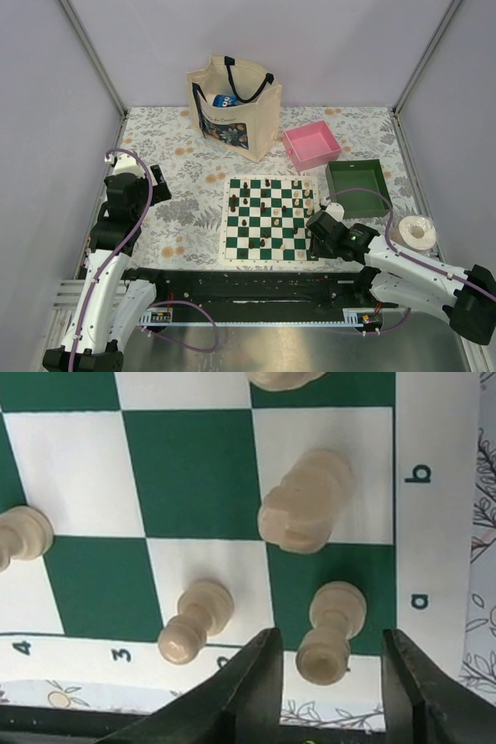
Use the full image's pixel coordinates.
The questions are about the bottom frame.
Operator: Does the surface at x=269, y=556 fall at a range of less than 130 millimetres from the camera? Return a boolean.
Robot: false
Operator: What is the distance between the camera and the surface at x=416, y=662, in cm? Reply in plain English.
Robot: Relative to the camera, the surface at x=416, y=662 sits at a depth of 11.4 centimetres.
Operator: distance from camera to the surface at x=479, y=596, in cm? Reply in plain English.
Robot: The distance between the lens and the surface at x=479, y=596 is 15.4 centimetres.
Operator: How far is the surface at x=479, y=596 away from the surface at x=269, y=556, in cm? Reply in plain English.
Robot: The straight-line distance between the surface at x=479, y=596 and the surface at x=269, y=556 is 6.1 centimetres.
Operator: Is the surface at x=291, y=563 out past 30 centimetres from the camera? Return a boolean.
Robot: false
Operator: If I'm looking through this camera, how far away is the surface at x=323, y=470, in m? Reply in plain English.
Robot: Along the camera's viewing axis, the surface at x=323, y=470 is 0.140 metres out.
